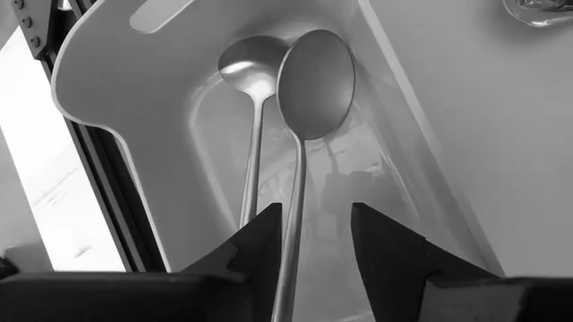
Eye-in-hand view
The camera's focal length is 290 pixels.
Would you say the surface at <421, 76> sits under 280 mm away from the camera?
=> yes
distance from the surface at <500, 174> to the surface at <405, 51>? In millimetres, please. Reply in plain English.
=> The segment joining the surface at <500, 174> and the surface at <405, 51> has a length of 86 mm.
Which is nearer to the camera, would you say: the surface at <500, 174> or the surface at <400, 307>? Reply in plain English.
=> For the surface at <500, 174> versus the surface at <400, 307>, closer to the camera is the surface at <400, 307>.
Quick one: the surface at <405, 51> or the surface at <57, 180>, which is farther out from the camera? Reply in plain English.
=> Between the surface at <57, 180> and the surface at <405, 51>, the more distant from the lens is the surface at <57, 180>.
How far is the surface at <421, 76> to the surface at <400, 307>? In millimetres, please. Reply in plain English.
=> Straight-line distance, the surface at <421, 76> to the surface at <400, 307>: 137 mm.
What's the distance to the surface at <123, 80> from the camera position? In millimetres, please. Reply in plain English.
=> The surface at <123, 80> is at a depth of 161 mm.
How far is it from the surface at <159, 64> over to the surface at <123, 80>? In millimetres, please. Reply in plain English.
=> The direct distance between the surface at <159, 64> and the surface at <123, 80> works out to 22 mm.
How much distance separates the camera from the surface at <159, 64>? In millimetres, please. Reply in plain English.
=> The depth of the surface at <159, 64> is 167 mm.
